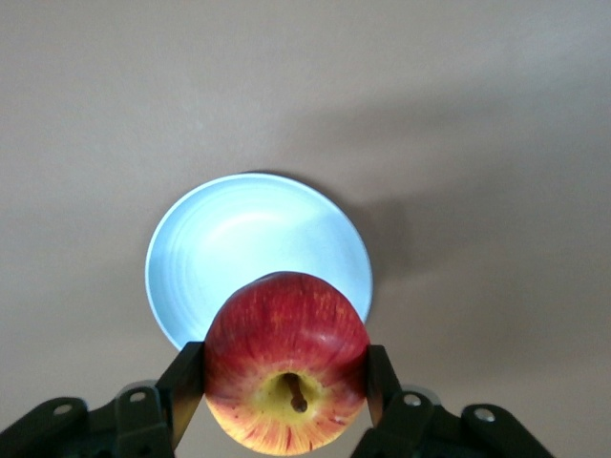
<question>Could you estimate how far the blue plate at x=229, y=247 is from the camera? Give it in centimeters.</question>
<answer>Somewhere near 33.9 centimeters.</answer>
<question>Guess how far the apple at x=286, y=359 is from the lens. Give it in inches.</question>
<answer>I'd say 5.3 inches.</answer>
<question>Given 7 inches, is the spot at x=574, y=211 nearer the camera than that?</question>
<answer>nope</answer>
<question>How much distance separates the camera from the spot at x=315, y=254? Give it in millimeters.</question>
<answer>335 millimeters, roughly.</answer>
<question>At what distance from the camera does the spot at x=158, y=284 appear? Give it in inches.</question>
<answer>It's about 13.3 inches away.</answer>
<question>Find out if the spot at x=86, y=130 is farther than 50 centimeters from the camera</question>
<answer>nope</answer>
